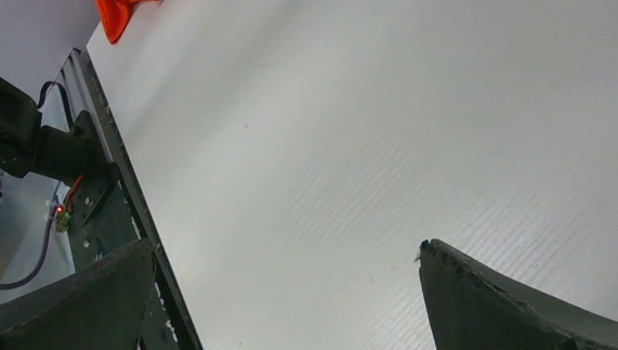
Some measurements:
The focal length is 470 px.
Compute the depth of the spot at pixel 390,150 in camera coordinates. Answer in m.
0.308 meters
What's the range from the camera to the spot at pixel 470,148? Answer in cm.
27.1 centimeters
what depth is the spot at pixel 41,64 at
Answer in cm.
80.6 centimeters
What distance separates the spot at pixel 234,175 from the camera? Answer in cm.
40.7 centimeters
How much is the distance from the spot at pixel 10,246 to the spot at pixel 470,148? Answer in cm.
74.1 centimeters
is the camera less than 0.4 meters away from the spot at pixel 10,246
no
